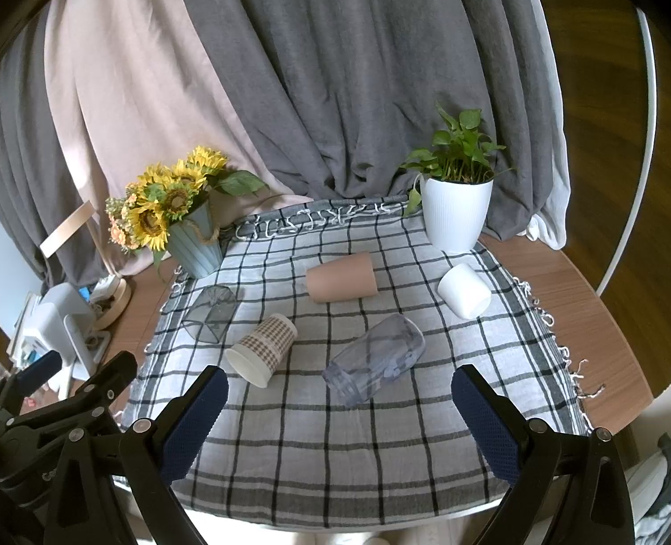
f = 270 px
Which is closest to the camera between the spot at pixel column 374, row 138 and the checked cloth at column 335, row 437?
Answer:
Pretty sure it's the checked cloth at column 335, row 437.
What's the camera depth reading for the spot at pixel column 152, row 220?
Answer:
Close to 0.414m.
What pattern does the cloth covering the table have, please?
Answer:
Black and white checks
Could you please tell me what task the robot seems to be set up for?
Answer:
Picking up or sorting cups
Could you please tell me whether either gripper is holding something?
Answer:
No, both grippers are empty.
